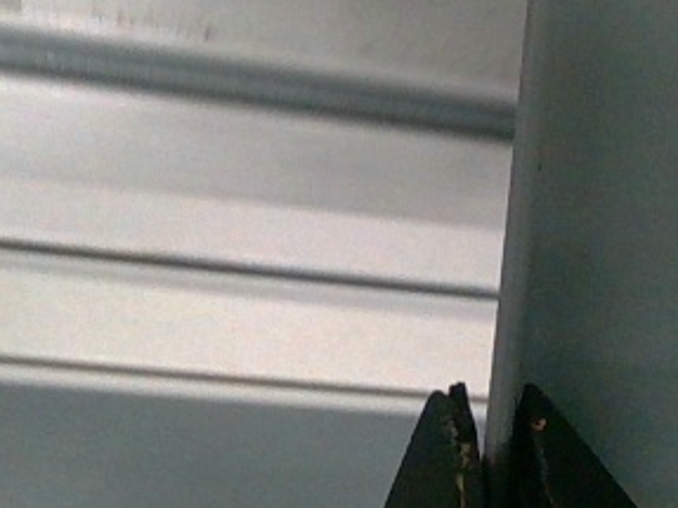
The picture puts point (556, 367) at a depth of 0.10m.
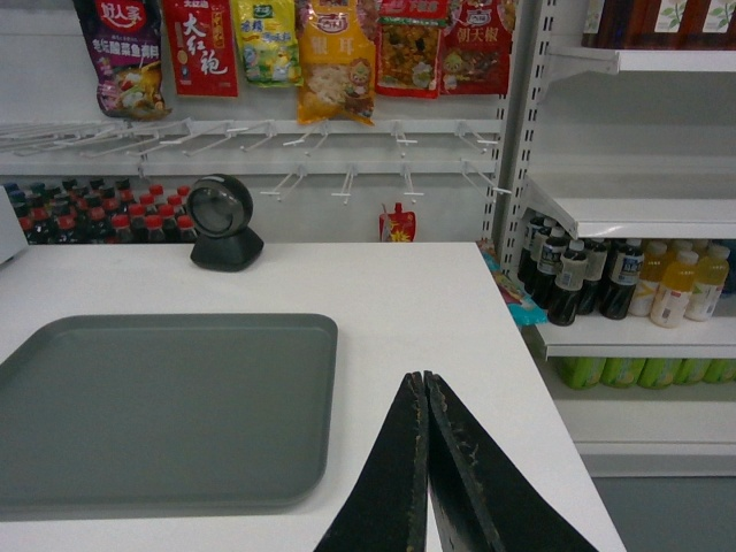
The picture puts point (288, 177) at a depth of 1.15m.
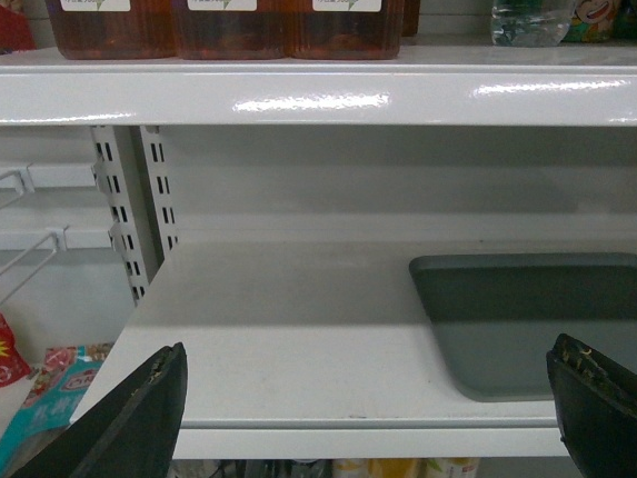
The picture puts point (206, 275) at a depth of 0.61m.
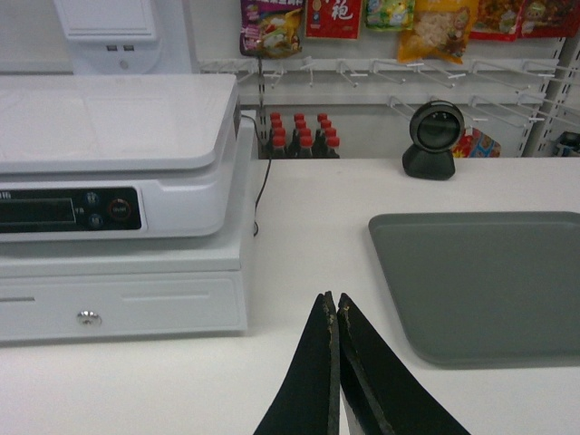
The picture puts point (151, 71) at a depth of 0.57m.
